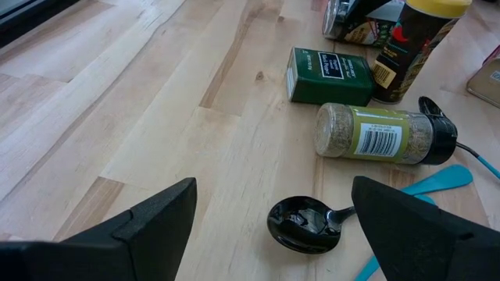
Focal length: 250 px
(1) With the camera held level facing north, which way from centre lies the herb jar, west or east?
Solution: East.
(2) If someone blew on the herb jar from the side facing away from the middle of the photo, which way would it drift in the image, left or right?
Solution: Left.
